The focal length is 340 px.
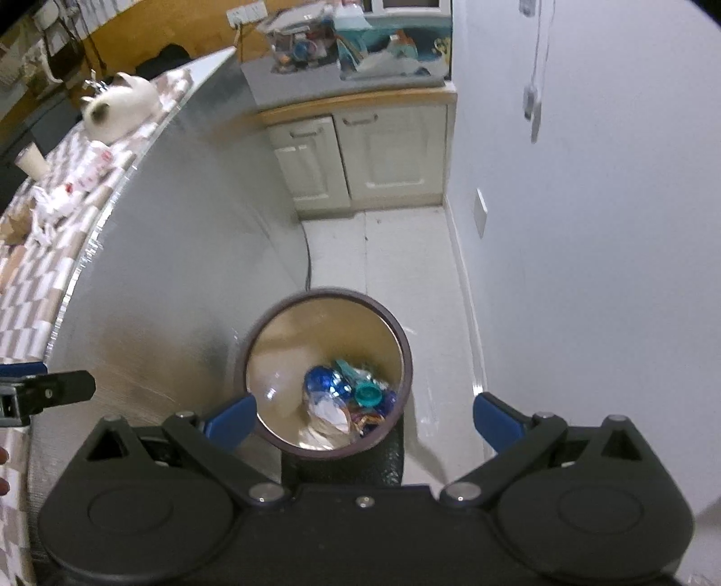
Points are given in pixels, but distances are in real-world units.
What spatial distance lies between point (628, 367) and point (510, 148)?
434 mm

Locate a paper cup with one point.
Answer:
(31, 162)

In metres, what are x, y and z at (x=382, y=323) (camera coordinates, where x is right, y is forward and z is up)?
(0.021, 0.481, -0.016)

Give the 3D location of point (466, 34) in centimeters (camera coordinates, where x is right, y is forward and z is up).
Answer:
(23.2, 56.0, 65.5)

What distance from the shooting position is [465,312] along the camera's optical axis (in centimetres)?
101.6

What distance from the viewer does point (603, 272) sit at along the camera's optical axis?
0.30 metres

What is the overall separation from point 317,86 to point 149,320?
819 mm

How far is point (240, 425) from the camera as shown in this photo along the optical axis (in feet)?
0.37

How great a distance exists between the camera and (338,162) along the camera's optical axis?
103.3cm

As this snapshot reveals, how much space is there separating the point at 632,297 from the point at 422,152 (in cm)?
92.5

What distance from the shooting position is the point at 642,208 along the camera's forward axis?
0.21 m

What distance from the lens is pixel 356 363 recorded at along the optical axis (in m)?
0.63

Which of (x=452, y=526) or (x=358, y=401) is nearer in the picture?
(x=452, y=526)

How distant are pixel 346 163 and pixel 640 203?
96.8 cm

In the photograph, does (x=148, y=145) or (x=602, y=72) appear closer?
(x=602, y=72)

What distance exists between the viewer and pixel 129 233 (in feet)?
1.17

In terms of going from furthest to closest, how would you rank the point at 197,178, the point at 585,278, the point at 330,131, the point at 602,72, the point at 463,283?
the point at 463,283 → the point at 330,131 → the point at 197,178 → the point at 585,278 → the point at 602,72

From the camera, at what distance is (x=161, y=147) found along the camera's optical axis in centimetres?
40.8
